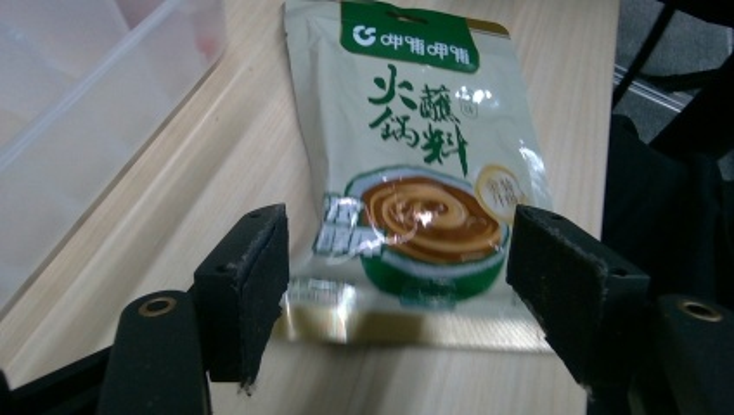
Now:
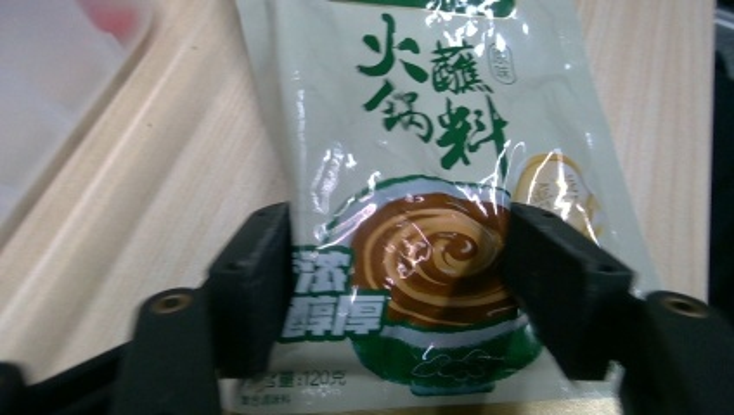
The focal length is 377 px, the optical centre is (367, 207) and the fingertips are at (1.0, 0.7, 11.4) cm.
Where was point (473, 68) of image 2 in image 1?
[448, 105]
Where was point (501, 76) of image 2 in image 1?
[467, 112]
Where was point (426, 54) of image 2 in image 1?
[417, 92]
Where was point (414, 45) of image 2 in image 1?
[409, 85]
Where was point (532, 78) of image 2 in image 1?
[489, 116]
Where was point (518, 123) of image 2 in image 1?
[476, 144]
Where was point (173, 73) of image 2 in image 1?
[235, 85]
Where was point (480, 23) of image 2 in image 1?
[455, 76]
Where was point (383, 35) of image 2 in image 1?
[388, 78]
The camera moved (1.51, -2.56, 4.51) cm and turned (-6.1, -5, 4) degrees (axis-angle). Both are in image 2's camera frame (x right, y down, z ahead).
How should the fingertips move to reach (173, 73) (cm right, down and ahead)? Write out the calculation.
Same point in image 1: (235, 85)
Lens distortion: small
Corrected for the turn = (235, 85) rotated by (6.1, 5, -4) degrees = (257, 52)
Parallax in x = 257 - 173 = 84 px
Pixels from centre = 257 - 367 = -110 px
Depth = (focal length × move right - pixels from centre × move ahead) / parallax = (377 × 1.51 - (-110) × 4.51) / 84 = (569.27 - (-496.1)) / 84 = 1065.37 / 84 = 12.7 cm
Right of the camera = (x - centre x) × depth / focal length = (173 - 367) × 12.7 / 377 = -6.5 cm
Down from the camera = (y - centre y) × depth / focal length = (73 - 207) × 12.7 / 377 = -4.5 cm
Offset = (right, down, depth) - fingertips = (-6.5, -4.5, 12.7) - (1.0, 0.7, 11.4) = (-7.5, -5.2, 1.3) cm
If I closed now, would that point be between the fingertips? no
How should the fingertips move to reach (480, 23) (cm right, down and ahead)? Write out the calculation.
Same point in image 1: (455, 76)
Lens distortion: small
Corrected for the turn = (455, 76) rotated by (6.1, 5, -4) degrees = (484, 18)
Parallax in y = 18 - 23 = -5 px, too small to triangulate
Depth by eye ≈ 12.9 cm
Right of the camera = (x - centre x) × depth / focal length = (480 - 367) × 12.9 / 377 = 3.9 cm
Down from the camera = (y - centre y) × depth / focal length = (23 - 207) × 12.9 / 377 = -6.3 cm
Offset = (right, down, depth) - fingertips = (3.9, -6.3, 12.9) - (1.0, 0.7, 11.4) = (2.9, -7.0, 1.5) cm
If I closed now, would that point be between the fingertips? no
